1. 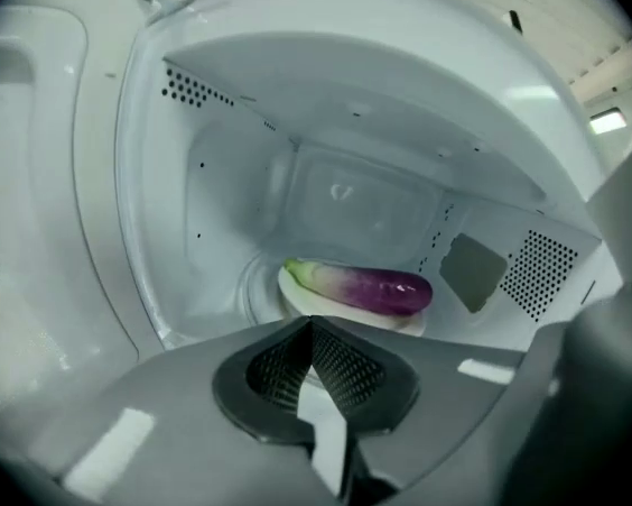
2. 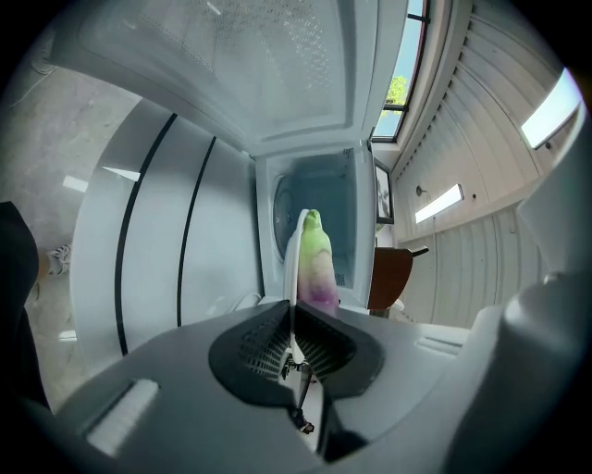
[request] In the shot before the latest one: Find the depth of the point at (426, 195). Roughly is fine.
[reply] 10 inches.
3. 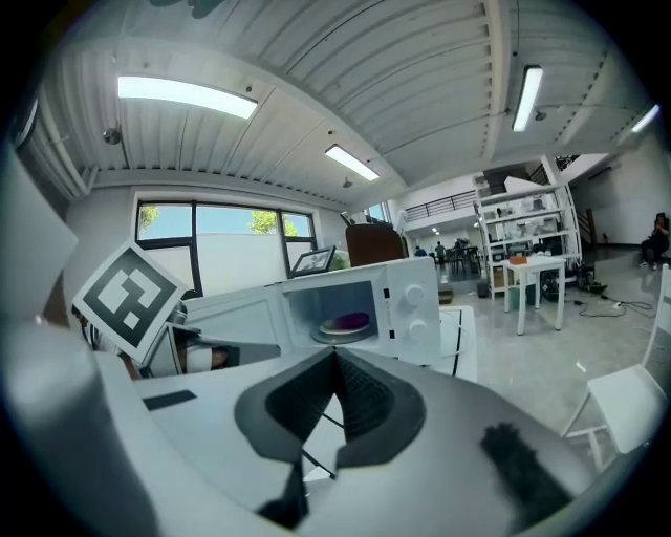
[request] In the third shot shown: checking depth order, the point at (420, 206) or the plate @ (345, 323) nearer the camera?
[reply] The plate @ (345, 323).
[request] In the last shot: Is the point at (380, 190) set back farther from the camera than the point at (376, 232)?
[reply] Yes.
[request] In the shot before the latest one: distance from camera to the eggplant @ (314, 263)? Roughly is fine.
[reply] 5 inches.
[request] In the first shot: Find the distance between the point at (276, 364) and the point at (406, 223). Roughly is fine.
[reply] 11 inches.
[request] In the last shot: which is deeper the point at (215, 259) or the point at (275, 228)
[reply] The point at (275, 228).
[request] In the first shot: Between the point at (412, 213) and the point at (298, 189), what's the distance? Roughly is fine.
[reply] 8 inches.
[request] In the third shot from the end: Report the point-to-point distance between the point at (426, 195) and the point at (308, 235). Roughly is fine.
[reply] 8 inches.
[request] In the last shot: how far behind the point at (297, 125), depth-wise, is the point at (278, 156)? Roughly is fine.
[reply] 20 inches.
